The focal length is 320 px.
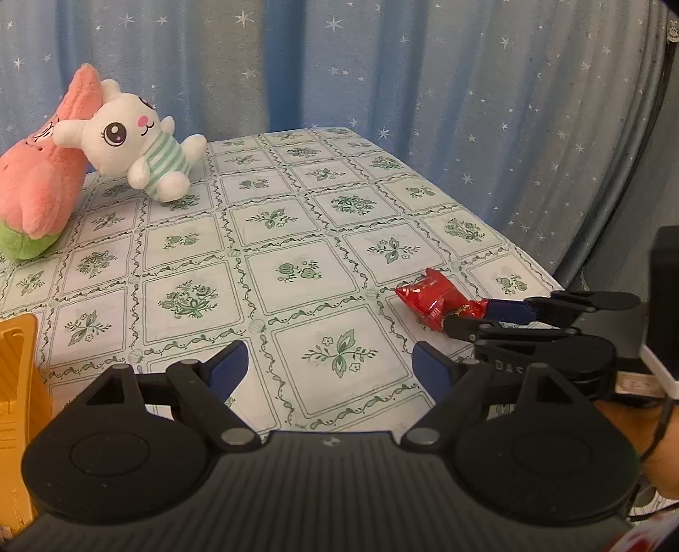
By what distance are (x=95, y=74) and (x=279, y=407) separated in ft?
1.368

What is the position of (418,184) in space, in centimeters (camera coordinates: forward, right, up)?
(42.1, 12.2, 11.8)

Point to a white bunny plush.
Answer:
[136, 148]

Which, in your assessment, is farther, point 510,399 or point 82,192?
point 82,192

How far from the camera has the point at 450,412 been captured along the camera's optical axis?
0.220 feet

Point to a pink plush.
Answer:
[38,186]

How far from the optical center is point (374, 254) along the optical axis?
12.15 inches

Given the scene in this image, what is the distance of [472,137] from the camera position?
0.676m

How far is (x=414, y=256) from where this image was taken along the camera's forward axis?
1.022 feet

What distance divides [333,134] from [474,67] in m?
0.385

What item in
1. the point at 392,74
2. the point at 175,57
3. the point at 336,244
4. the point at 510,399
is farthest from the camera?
the point at 392,74

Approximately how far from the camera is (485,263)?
31.4 centimetres

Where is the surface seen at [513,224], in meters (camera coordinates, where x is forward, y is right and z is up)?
(1.004, 0.660, 0.160)

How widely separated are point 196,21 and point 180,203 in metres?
0.378

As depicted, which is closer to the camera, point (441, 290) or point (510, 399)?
point (510, 399)

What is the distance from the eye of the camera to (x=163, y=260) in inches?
10.98

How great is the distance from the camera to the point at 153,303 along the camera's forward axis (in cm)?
24.1

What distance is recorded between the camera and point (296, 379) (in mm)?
209

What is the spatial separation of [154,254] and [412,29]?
667 mm
